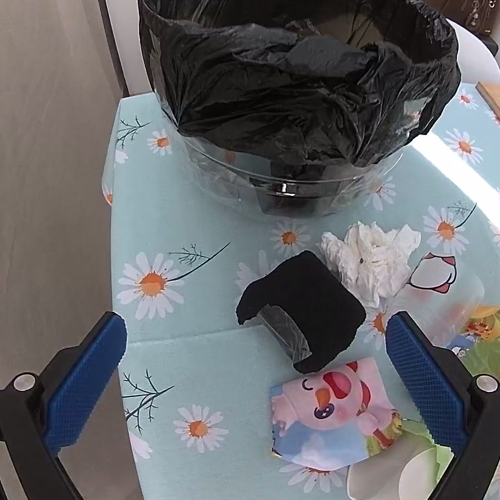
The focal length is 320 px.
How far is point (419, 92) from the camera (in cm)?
15.3
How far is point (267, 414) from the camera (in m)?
0.224
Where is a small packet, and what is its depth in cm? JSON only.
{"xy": [335, 416], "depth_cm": 19.5}
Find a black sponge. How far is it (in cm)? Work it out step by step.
Location: (300, 286)
Endpoints: (265, 276), (338, 354)
Apparent span = sqrt((338 - 265)^2 + (354 - 276)^2) = 107 px
Real span ≈ 7.7 cm
Distance = focal length * real span / apparent span = 320 * 7.7 / 107 = 23.0 cm
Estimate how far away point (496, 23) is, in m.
0.790
